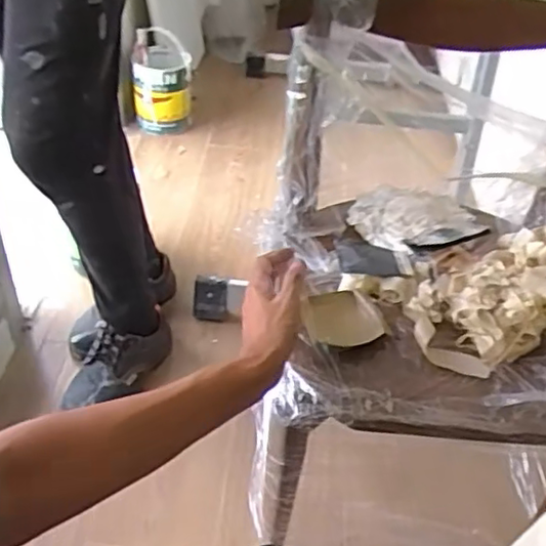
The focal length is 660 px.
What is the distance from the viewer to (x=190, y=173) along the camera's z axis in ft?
5.897

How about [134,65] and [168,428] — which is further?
[134,65]

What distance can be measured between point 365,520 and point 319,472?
101mm

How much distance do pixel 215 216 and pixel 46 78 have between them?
75.6cm

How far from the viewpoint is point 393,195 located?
1.018 m

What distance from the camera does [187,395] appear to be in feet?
1.929

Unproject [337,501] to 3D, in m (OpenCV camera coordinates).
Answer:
(0.091, 0.323, 0.933)

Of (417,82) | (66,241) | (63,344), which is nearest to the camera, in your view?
(417,82)

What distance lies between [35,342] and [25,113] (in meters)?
0.606

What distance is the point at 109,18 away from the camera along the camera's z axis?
84.6cm

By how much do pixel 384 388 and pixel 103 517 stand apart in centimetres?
56.4

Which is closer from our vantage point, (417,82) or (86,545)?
(417,82)

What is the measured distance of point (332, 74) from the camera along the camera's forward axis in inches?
32.41

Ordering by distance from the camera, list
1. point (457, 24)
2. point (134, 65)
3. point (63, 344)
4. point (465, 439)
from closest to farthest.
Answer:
point (465, 439)
point (457, 24)
point (63, 344)
point (134, 65)

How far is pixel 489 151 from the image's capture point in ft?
3.554

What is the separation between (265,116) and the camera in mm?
2402

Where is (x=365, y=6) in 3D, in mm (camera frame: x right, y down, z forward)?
(111, -322, 786)

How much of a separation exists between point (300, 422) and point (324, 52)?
1.492 feet

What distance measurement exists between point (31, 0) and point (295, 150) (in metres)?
0.396

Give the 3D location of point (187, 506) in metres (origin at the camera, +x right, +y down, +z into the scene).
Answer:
(-0.135, 0.372, 1.055)

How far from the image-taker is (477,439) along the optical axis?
718 millimetres

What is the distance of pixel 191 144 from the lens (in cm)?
183.2
